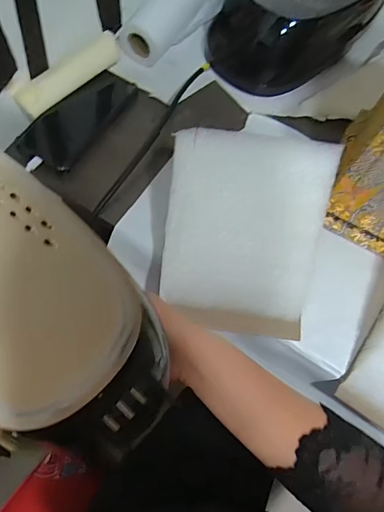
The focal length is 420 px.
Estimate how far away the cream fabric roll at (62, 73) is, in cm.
53.8
